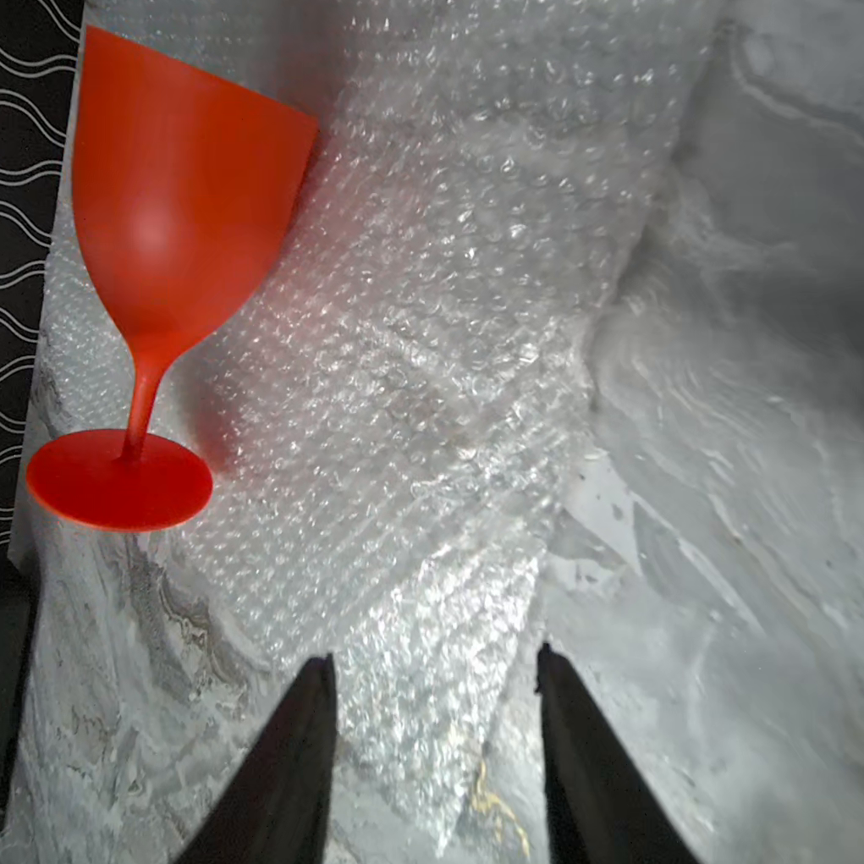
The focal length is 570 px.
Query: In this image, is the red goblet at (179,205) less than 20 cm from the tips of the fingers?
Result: yes
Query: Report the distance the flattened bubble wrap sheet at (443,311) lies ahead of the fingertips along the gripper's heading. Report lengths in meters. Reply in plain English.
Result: Measured along the approach axis, the fingertips are short of the flattened bubble wrap sheet at (443,311) by 0.120 m.
